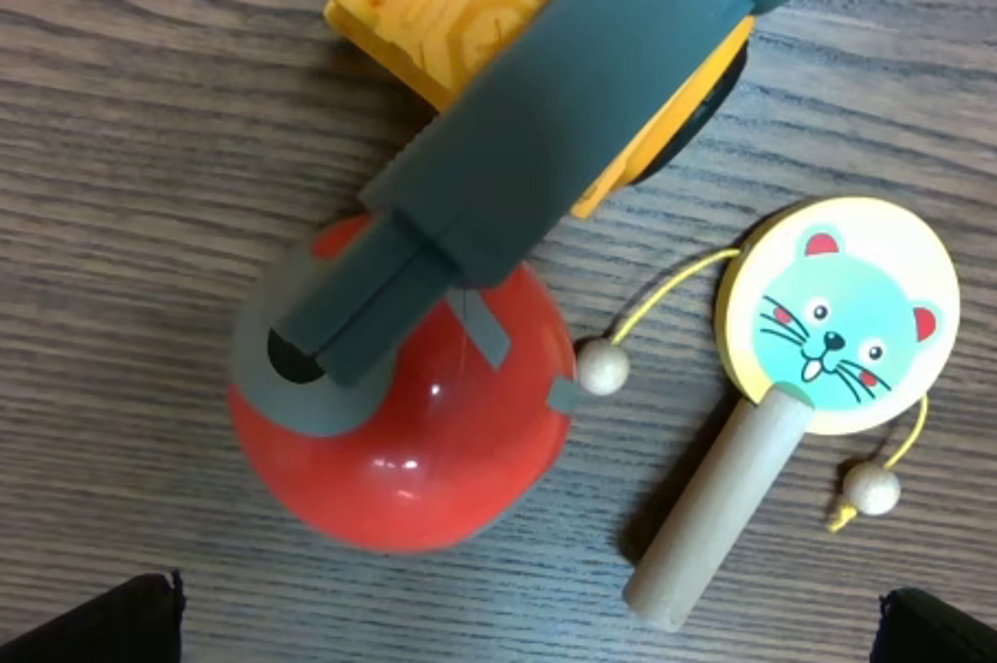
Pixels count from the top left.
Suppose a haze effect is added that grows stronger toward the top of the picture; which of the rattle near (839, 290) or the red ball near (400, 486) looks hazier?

The rattle

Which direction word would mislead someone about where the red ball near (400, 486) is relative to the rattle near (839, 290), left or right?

Right

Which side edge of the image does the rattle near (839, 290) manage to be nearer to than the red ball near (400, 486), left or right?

Right

